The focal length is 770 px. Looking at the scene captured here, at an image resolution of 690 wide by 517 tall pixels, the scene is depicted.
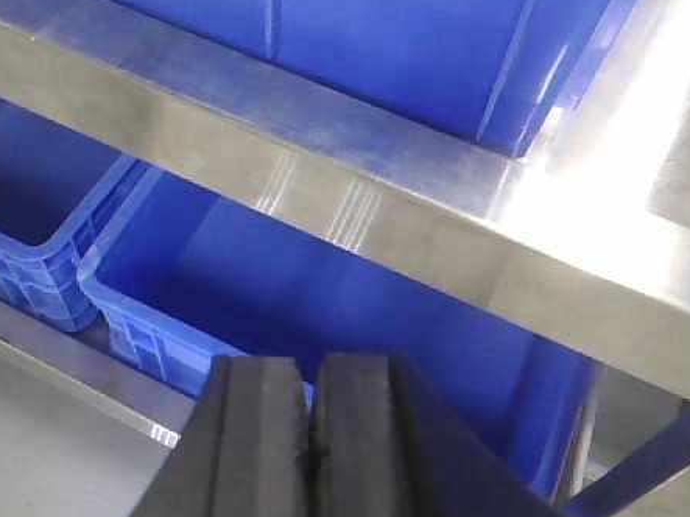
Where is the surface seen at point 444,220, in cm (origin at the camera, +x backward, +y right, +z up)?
(-30.7, 3.9, 1.5)

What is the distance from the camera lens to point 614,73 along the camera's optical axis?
37.7cm

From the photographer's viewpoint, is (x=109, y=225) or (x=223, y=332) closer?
(x=109, y=225)

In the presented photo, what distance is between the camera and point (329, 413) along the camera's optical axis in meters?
0.105

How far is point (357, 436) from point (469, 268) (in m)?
0.230

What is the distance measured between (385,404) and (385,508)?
0.72 inches

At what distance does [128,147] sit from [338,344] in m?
0.470

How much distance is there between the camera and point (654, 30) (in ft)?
1.314

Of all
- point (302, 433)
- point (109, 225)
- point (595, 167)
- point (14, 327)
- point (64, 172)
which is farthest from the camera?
point (64, 172)

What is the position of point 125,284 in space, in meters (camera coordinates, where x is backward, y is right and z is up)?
(-0.713, -0.204, -0.024)

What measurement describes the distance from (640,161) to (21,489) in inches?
39.12

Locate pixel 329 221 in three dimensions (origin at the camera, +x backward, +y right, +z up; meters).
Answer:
(-0.344, -0.007, 0.016)

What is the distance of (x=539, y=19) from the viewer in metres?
0.273

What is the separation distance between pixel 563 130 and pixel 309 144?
4.69 inches

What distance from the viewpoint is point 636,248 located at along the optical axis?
0.301 m

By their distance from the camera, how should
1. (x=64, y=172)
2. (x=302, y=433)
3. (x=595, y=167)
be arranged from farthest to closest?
1. (x=64, y=172)
2. (x=595, y=167)
3. (x=302, y=433)

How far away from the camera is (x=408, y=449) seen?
9.7 centimetres

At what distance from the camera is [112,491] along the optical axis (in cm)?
108.5

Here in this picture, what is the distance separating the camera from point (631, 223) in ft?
1.009

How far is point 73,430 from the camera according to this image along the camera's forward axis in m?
1.121

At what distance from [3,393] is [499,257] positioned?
1.018 meters

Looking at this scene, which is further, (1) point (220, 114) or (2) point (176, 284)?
(2) point (176, 284)
